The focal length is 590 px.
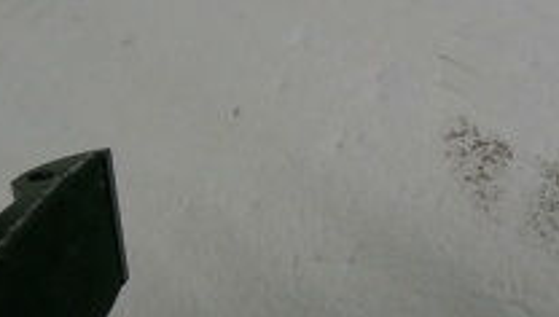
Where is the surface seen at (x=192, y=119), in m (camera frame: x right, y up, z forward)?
(-0.024, 0.011, 0.169)

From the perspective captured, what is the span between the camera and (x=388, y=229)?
0.14m

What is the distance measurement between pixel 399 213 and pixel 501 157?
0.03 meters

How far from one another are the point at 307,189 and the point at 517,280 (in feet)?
0.18

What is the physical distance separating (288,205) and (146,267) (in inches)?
1.48

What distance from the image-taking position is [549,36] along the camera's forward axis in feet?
0.55

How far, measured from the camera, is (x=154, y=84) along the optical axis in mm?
179

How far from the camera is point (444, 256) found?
5.33 inches

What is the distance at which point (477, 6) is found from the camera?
0.18m

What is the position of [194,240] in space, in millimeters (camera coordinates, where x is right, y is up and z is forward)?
(-21, -20, 148)

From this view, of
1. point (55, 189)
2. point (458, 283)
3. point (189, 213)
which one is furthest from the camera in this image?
point (189, 213)

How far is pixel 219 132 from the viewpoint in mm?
165

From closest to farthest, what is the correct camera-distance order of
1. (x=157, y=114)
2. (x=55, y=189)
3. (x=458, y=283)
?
1. (x=55, y=189)
2. (x=458, y=283)
3. (x=157, y=114)

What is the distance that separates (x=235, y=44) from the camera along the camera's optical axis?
0.603 ft

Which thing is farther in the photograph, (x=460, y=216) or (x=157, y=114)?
(x=157, y=114)

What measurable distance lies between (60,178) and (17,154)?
9.8 centimetres

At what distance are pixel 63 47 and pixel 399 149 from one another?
4.48 inches

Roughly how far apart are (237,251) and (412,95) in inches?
2.57

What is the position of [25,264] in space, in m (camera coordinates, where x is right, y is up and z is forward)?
(-0.031, -0.013, 0.074)

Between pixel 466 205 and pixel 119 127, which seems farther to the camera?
pixel 119 127

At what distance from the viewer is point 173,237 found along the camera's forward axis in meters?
0.15

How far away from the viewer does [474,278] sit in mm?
131

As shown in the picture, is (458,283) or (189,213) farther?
(189,213)
